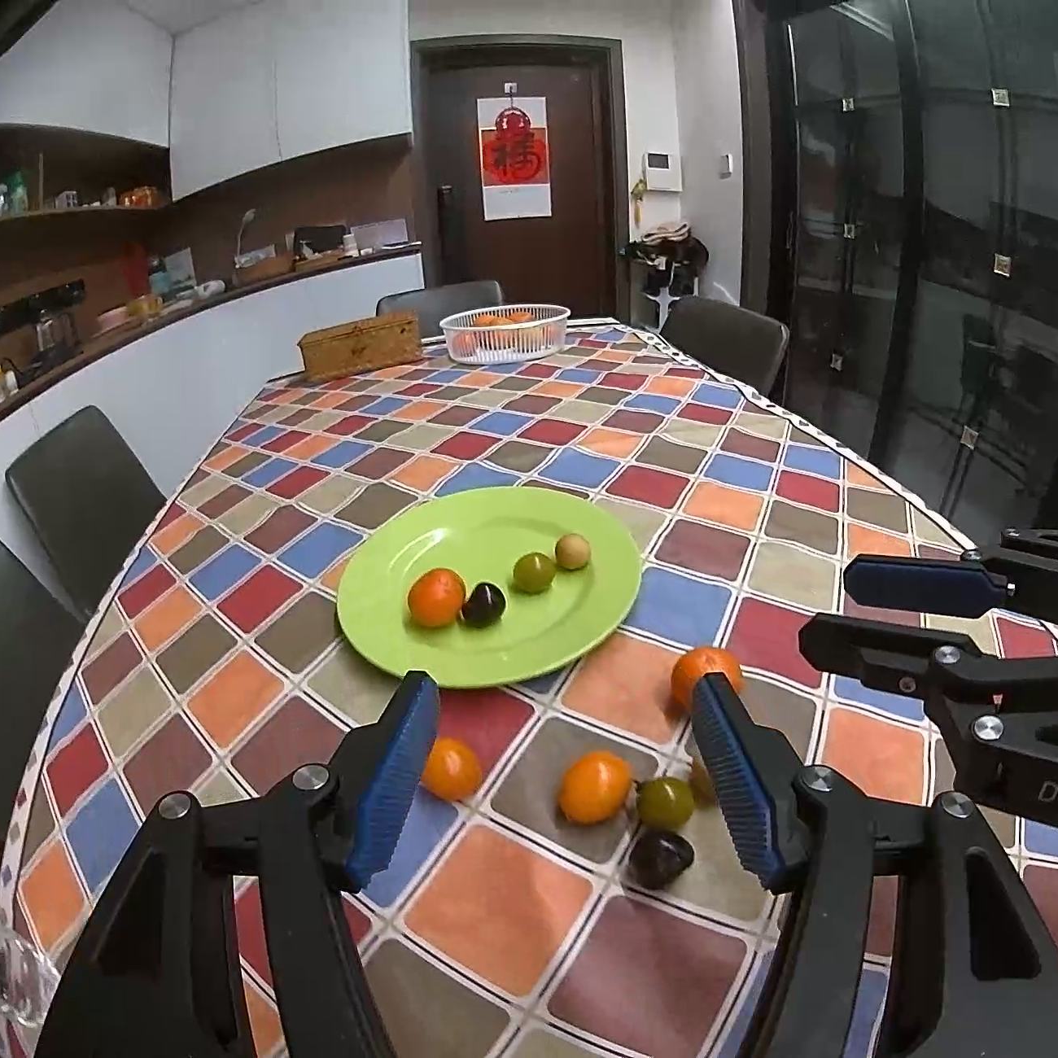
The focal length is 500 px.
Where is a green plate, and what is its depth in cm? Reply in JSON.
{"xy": [441, 538], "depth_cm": 40.8}
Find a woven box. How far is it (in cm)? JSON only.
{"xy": [360, 347], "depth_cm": 89.0}
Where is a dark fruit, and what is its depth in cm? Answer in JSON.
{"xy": [483, 605], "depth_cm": 31.6}
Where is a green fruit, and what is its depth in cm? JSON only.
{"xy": [665, 802], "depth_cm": 20.5}
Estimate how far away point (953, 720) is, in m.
0.077
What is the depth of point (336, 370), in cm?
89.6
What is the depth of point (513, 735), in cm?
26.4
